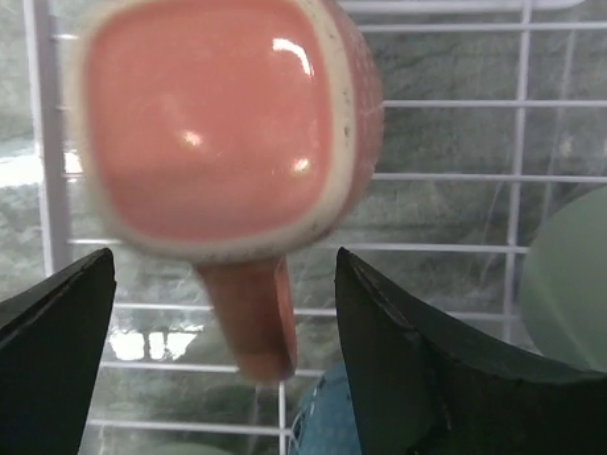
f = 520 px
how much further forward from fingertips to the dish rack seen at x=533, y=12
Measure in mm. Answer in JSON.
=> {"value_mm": 117}
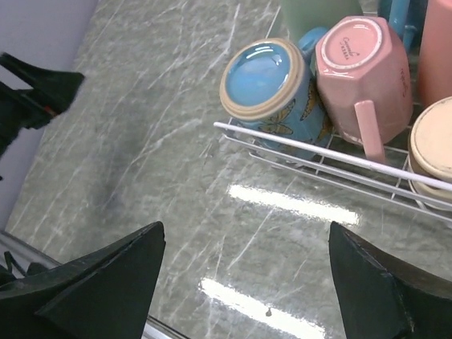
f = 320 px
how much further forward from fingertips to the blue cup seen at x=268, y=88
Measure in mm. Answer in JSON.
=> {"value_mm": 157}
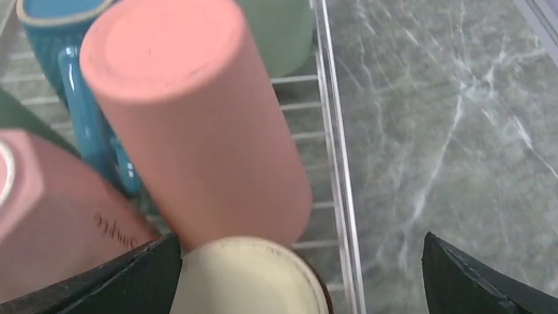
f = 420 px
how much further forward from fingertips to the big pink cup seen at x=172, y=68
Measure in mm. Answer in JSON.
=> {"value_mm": 38}
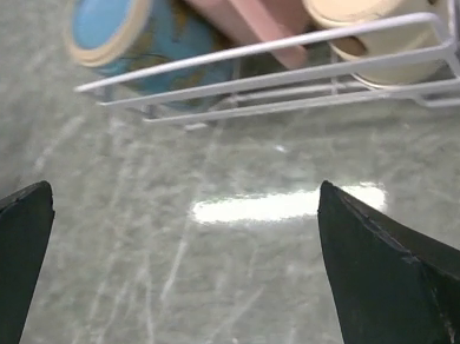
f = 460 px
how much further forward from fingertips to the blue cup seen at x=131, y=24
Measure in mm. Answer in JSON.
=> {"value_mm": 170}
